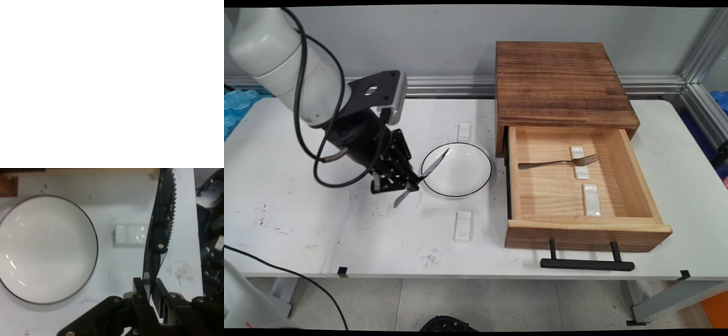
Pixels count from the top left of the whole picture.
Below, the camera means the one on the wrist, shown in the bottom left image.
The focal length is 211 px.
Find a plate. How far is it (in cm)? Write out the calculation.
Pixel: (43, 248)
Endpoints: (49, 194), (49, 304)
Span in pixels = 304 - 194 = 110 px
True span: about 17.8 cm
Distance = focal length * true span / span in pixels = 211 * 17.8 / 110 = 34.1 cm
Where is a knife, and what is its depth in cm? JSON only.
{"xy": [160, 227], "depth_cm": 14.7}
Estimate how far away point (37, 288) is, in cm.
35.6
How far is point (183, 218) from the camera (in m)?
0.366
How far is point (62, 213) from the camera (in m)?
0.364
